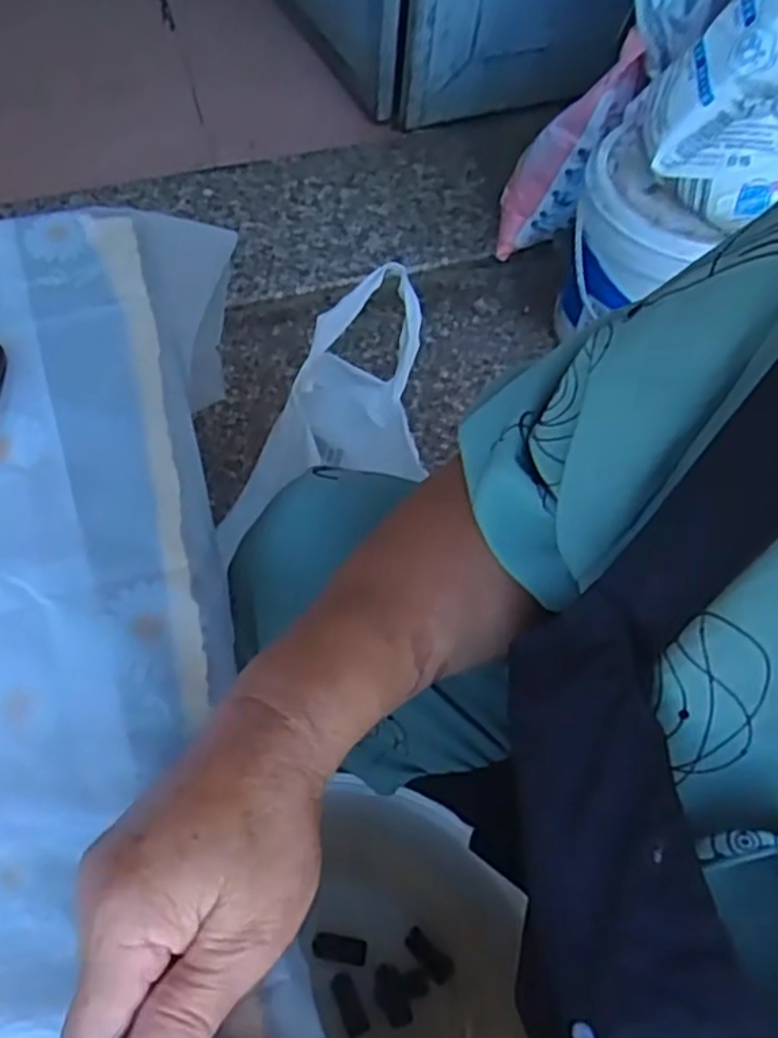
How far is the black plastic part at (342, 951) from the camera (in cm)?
71.5
